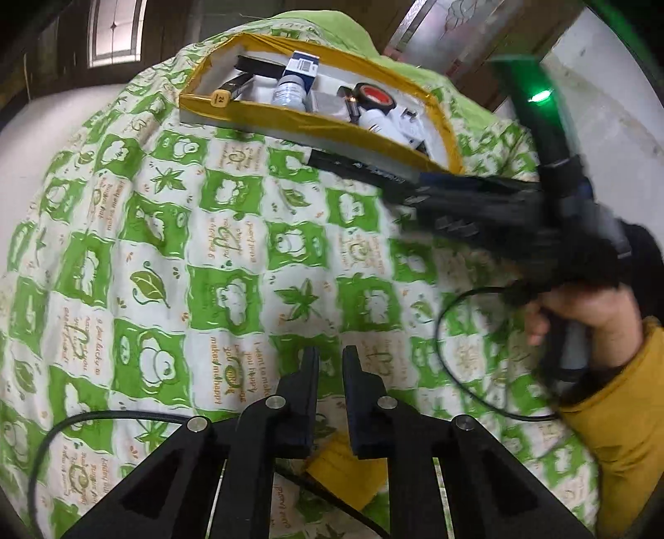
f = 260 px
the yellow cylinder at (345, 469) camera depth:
96 mm
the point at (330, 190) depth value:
195 mm
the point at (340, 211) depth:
191 mm
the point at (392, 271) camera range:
183 mm
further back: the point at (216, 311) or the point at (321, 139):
The point at (321, 139)
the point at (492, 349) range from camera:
197 mm
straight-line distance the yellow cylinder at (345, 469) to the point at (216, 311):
102 mm
